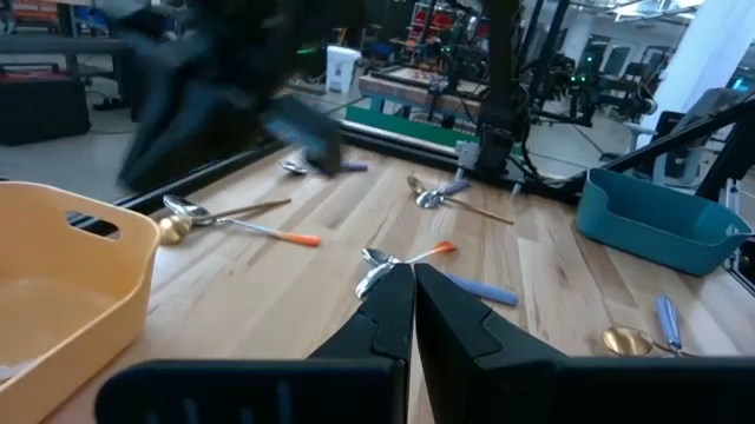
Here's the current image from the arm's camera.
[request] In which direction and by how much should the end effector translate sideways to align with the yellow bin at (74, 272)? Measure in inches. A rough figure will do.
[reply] Left by 10 inches
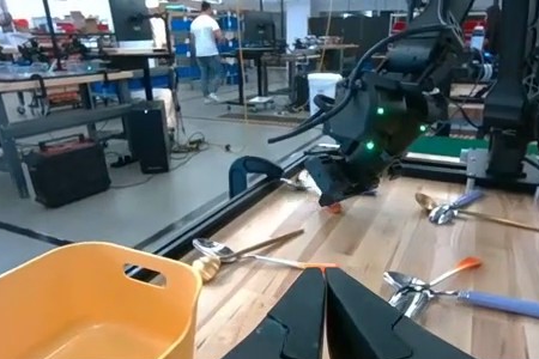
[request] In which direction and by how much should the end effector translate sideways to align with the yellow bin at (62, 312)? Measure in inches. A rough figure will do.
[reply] Left by 8 inches
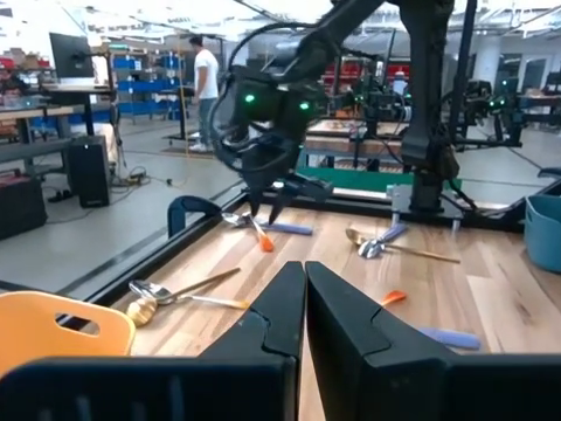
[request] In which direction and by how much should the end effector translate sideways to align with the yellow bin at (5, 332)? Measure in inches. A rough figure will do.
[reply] Left by 9 inches
